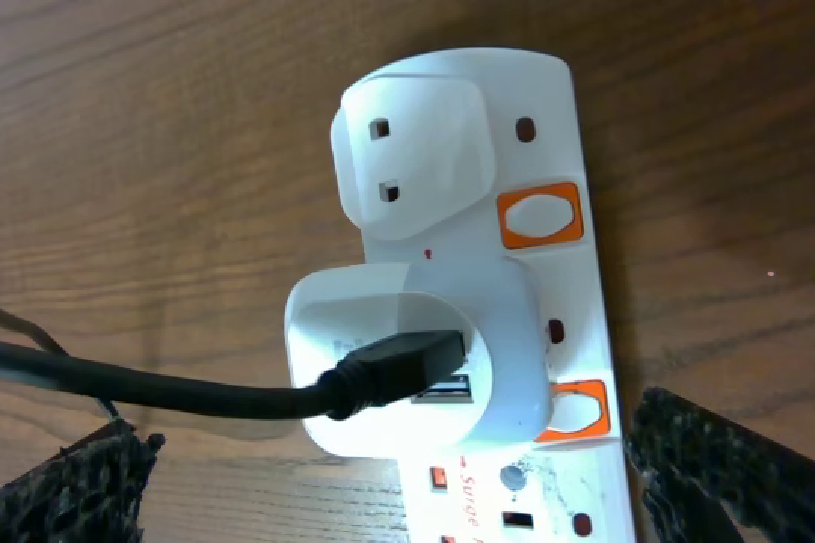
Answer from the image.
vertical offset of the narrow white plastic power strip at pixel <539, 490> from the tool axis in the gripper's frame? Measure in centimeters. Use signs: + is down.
+4.3
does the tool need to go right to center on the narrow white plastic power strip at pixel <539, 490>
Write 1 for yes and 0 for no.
1
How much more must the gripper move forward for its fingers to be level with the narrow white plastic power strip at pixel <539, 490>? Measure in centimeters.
2.7
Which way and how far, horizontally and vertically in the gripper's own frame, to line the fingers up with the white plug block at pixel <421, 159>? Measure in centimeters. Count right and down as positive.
+1.5, -4.2
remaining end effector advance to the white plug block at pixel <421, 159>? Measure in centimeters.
6.7
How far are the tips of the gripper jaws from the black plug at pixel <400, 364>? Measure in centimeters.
2.2
